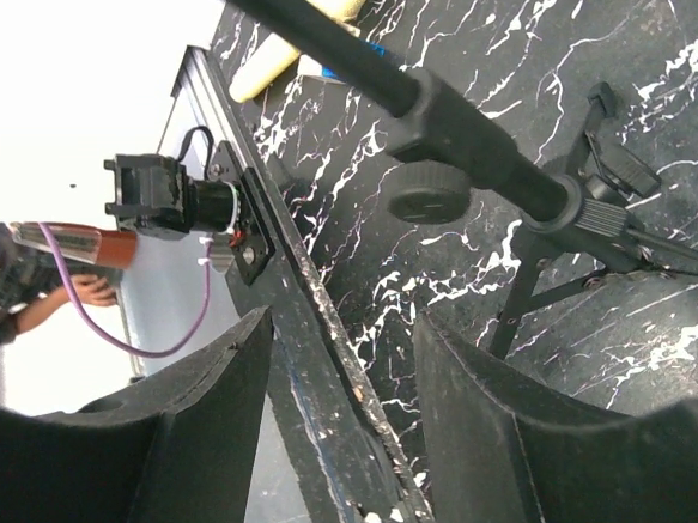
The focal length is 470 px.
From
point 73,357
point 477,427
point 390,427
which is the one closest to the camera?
point 477,427

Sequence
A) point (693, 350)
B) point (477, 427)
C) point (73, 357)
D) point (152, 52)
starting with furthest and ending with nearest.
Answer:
point (73, 357) > point (152, 52) > point (693, 350) > point (477, 427)

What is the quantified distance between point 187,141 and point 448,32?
459 millimetres

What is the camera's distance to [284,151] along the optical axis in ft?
1.656

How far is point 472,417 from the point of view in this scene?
80mm

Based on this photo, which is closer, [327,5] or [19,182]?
[327,5]

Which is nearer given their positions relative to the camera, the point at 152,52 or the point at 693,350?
the point at 693,350

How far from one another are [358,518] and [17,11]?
71.6 centimetres

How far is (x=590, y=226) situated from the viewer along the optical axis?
143 mm

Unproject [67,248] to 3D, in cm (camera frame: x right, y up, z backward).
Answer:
(-53.6, 2.5, -88.3)

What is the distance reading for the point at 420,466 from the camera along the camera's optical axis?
1.149 ft

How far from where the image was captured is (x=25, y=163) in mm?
448

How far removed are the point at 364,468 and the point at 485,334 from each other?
0.579 ft

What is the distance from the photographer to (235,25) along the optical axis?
0.604m

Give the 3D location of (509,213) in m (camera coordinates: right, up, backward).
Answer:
(0.102, 0.030, -0.298)

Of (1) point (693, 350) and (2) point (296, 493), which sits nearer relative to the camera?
(1) point (693, 350)

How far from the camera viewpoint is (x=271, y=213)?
527 millimetres

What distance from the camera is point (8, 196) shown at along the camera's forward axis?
1.421 ft

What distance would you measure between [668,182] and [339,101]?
285 mm

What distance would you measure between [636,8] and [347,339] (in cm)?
31.7

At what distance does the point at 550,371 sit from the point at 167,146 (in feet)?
2.412

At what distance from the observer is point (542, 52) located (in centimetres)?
28.1

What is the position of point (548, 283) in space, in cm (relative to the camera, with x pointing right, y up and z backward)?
(11.8, -1.3, -27.6)
